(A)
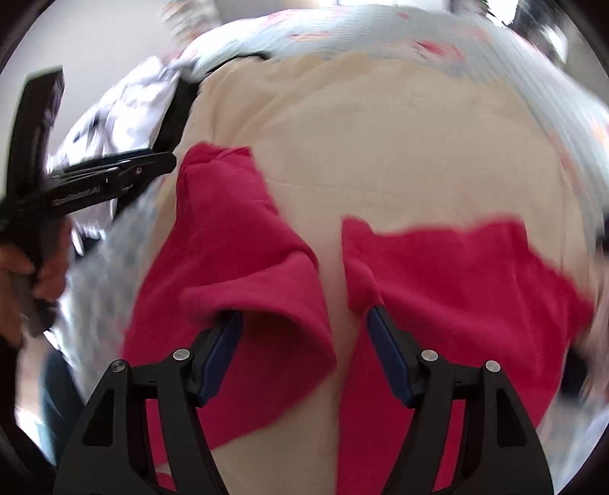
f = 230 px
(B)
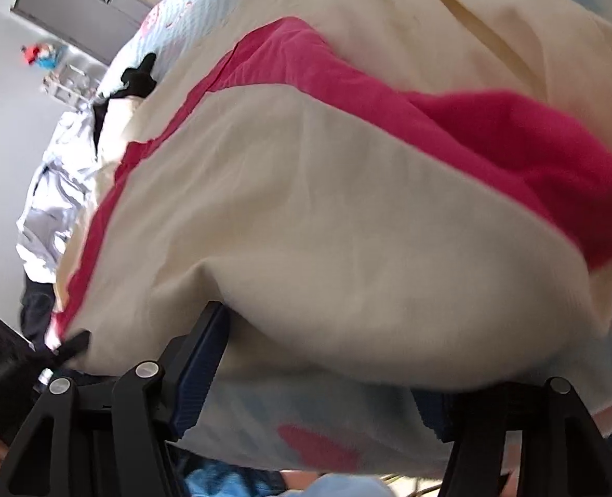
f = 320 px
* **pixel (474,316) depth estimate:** 6cm
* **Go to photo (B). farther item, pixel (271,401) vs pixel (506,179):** pixel (271,401)
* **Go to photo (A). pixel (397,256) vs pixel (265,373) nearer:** pixel (265,373)
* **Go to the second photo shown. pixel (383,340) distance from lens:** 7cm
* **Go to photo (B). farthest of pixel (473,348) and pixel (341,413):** pixel (341,413)
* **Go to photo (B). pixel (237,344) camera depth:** 11cm
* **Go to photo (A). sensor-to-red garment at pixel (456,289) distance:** 13cm
